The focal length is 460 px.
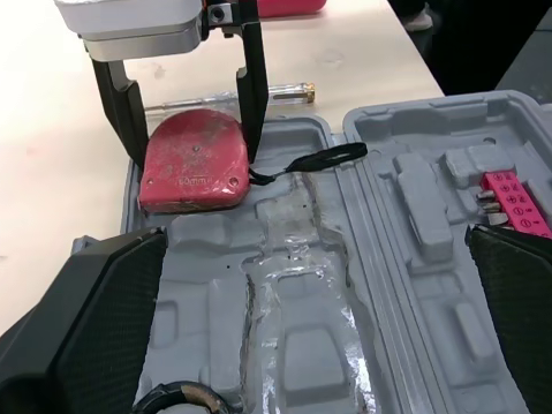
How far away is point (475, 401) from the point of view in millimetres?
176

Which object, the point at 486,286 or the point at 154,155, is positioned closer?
the point at 486,286

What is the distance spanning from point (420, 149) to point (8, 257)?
10.20 inches

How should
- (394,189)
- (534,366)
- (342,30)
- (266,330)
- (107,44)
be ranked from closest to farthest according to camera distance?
(534,366) → (107,44) → (266,330) → (394,189) → (342,30)

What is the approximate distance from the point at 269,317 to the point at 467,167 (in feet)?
0.45

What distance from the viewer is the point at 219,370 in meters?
0.20

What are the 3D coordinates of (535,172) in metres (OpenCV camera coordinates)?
(0.146, -0.019, 0.249)

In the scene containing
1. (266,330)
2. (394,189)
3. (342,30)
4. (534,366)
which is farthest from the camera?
(342,30)

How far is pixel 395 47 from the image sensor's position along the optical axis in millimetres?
365

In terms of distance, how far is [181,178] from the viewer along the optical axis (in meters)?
0.24

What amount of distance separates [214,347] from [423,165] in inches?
5.82

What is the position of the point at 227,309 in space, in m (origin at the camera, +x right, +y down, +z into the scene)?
(-0.023, 0.049, 0.215)

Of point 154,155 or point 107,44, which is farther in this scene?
point 154,155

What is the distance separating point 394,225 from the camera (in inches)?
9.02

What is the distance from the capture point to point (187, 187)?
233mm

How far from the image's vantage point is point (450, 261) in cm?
21.6

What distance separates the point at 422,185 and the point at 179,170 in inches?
5.15

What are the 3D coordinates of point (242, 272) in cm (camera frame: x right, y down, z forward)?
(-1.7, 3.3, 22.7)

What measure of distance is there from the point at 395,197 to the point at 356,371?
9.6 centimetres

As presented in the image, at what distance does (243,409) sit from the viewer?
188mm

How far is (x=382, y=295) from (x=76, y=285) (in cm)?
16.6

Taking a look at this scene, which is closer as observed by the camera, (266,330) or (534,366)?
(534,366)

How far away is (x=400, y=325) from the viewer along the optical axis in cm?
19.8
